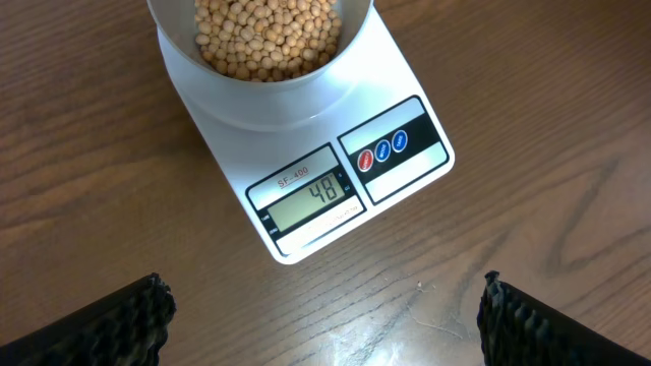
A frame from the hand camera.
Relative to the camera, where is the display? Axes are x forward, y left, z up; units are centimetres. (23.0, 0.4, -0.6)
